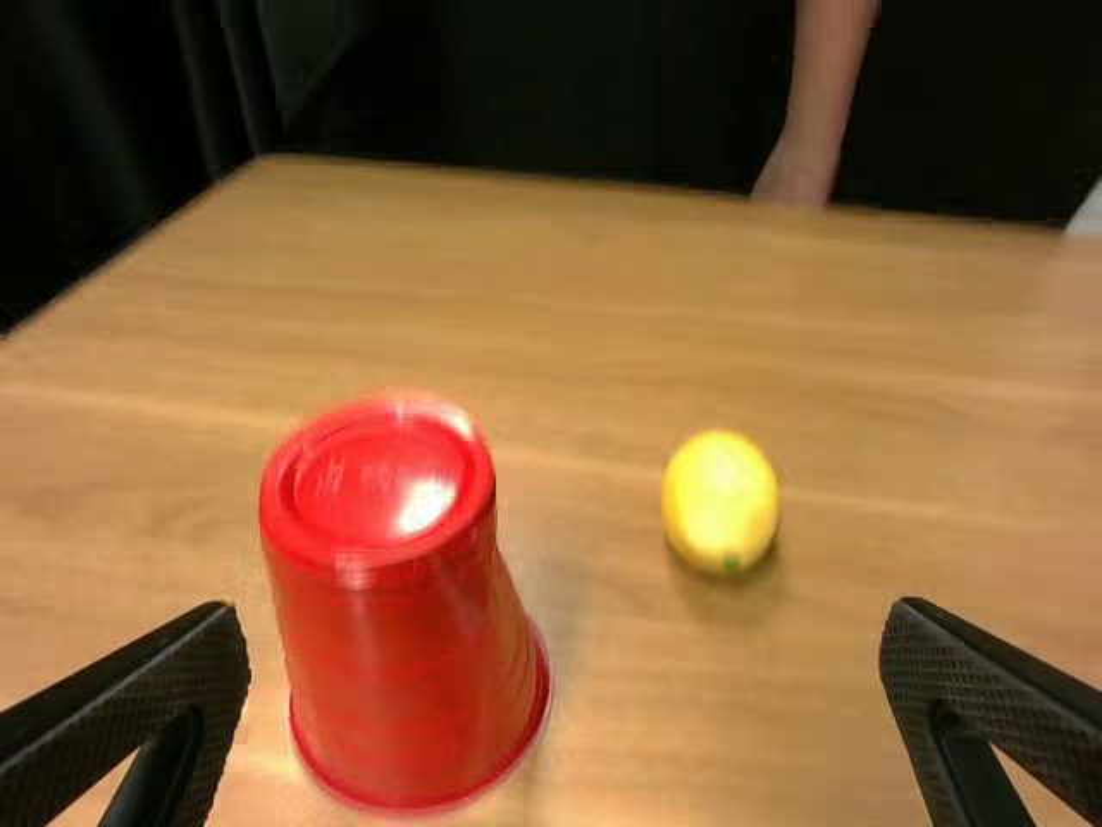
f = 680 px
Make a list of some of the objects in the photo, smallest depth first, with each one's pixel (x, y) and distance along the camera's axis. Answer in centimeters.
red plastic cup: [419, 674]; 18.0 cm
yellow lemon: [720, 503]; 26.6 cm

